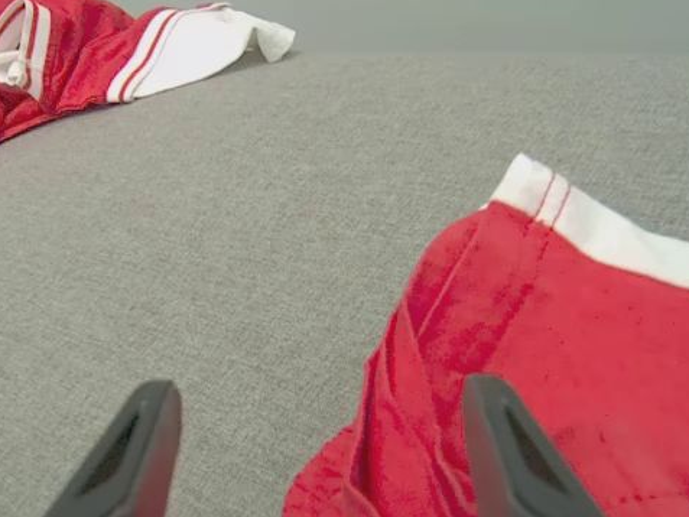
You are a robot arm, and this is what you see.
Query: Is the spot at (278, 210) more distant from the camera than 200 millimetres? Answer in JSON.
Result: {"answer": true}
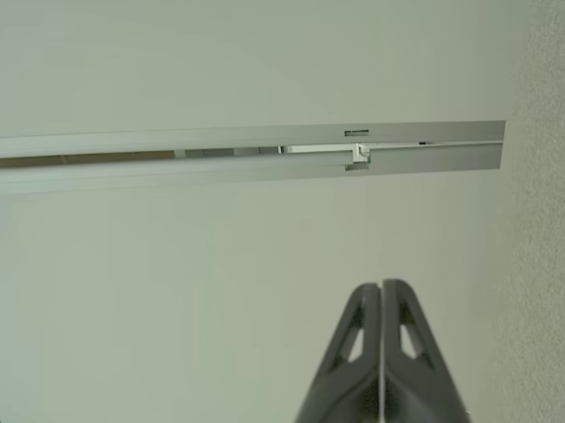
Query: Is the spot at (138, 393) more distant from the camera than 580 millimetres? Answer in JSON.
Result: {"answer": true}
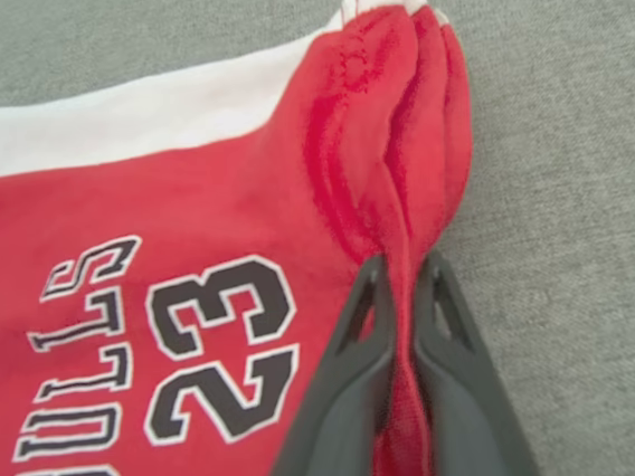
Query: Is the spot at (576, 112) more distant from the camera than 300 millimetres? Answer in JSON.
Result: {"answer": false}
